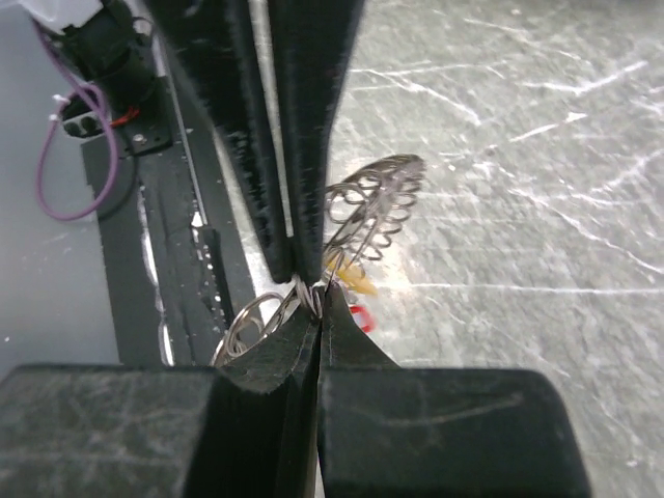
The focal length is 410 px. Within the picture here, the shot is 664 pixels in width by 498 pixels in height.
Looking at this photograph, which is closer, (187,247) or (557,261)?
(557,261)

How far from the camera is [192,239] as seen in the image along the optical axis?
0.465 m

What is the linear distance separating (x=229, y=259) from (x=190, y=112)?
0.716ft

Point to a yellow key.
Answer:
[353,280]

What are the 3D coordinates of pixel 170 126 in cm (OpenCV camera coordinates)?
(-21.8, -15.6, 52.2)

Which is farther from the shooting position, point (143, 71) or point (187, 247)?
point (143, 71)

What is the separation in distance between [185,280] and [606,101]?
0.533 m

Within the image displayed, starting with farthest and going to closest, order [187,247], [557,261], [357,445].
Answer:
[187,247] > [557,261] > [357,445]

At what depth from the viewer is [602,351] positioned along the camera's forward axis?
15.23 inches

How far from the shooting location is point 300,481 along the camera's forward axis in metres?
0.077

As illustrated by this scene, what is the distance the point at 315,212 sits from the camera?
0.086 m

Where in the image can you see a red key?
[360,316]

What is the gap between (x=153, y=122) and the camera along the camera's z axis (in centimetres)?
51.9

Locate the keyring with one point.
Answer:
(374, 208)

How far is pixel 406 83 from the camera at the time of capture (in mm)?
514

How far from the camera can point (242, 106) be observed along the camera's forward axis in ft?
0.221

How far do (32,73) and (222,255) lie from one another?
41.6 cm

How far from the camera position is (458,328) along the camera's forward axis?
40.6 cm

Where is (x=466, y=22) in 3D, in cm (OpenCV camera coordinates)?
(17.0, -30.2, 54.1)

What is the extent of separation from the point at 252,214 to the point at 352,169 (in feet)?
1.326
